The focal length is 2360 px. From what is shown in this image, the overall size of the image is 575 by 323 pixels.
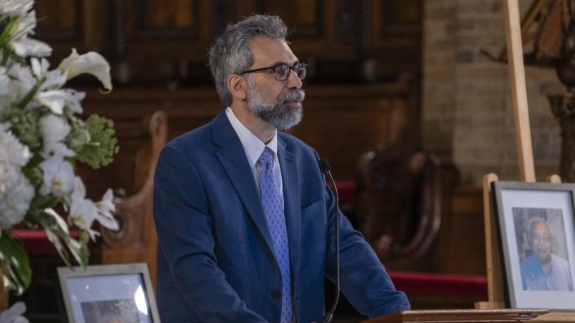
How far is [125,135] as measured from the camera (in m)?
12.0

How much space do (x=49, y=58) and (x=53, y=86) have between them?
14.1 metres

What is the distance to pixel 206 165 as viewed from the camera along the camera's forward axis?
250 inches

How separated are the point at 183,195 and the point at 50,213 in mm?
1693

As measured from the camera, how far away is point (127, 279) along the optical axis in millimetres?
6152

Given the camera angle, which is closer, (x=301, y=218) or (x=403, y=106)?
(x=301, y=218)

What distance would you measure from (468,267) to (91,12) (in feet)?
17.3

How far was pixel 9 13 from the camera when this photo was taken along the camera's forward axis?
4359mm

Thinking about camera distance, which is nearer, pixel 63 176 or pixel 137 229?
pixel 63 176

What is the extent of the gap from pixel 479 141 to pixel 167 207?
1000cm

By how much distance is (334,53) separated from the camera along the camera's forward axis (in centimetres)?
1837

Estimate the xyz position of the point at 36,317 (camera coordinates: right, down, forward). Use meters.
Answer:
(-0.95, 0.59, 8.95)

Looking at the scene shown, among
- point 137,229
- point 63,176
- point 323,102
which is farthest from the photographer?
point 323,102

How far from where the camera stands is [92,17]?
19047mm

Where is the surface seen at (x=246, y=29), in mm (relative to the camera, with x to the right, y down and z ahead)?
(-112, -366, 6527)

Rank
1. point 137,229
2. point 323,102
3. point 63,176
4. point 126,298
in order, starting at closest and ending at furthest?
point 63,176, point 126,298, point 137,229, point 323,102

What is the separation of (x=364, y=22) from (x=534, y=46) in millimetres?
8680

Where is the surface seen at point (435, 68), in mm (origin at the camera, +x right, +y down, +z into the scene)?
(1115, -699, 17766)

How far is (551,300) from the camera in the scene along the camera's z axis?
25.3 feet

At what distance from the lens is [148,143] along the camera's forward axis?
11.9 meters

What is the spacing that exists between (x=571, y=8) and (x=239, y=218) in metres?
3.45

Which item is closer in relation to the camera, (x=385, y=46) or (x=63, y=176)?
(x=63, y=176)

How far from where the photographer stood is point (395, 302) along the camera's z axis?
646 centimetres
